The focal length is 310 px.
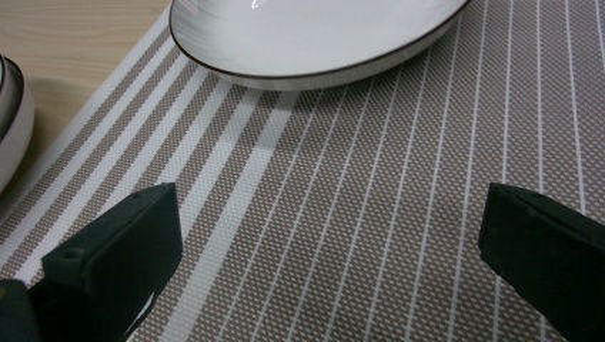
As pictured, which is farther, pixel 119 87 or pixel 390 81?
pixel 119 87

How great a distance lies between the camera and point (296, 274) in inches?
4.86

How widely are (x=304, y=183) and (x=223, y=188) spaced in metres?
0.041

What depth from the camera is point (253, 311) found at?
0.391ft

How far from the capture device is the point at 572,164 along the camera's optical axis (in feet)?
0.406

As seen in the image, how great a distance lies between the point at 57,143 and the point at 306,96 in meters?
0.163

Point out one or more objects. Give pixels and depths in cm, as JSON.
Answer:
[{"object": "placemat", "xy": [357, 214], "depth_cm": 13.1}]

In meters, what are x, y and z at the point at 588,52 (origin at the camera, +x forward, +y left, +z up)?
(0.150, -0.139, 0.058)

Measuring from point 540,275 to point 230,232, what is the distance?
11.0 cm

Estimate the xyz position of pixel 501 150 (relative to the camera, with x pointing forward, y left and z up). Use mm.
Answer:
(133, -86, 9)

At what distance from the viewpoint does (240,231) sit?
138 millimetres

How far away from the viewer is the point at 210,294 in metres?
0.126

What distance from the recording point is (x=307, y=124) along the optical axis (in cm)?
16.2

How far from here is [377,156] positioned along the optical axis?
0.144m

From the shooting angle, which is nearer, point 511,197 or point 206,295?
point 511,197

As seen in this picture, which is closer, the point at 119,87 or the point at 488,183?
the point at 488,183

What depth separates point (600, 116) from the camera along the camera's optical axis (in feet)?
0.433

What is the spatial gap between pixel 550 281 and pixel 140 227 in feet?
0.287
